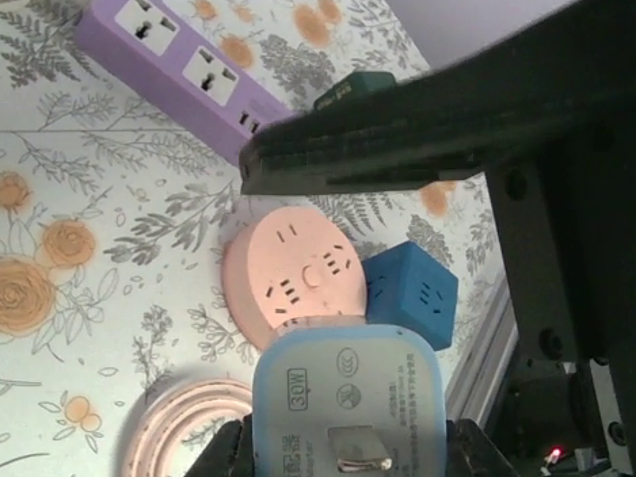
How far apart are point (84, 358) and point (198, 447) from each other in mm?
80

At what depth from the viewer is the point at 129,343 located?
325mm

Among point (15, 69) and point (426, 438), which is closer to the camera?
point (426, 438)

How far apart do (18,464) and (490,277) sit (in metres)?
0.449

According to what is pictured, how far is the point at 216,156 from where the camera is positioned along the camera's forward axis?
1.348 feet

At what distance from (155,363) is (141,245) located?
7.0 centimetres

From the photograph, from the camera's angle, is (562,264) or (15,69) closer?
(562,264)

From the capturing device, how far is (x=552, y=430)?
0.476 m

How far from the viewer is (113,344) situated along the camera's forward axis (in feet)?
1.046

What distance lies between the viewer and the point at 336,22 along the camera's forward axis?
0.566 m

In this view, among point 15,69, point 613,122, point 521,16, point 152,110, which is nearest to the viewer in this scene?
point 613,122

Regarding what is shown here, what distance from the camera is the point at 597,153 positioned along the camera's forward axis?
0.127 metres

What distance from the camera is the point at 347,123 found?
9.2cm

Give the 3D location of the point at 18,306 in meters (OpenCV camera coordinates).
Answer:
(-0.148, 0.034, 0.295)

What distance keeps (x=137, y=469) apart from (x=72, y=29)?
265 millimetres

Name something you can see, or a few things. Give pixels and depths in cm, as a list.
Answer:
- plug (349, 419): 8.2 cm

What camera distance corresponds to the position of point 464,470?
0.076 metres

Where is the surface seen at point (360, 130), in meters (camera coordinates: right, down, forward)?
(0.007, -0.017, 0.092)
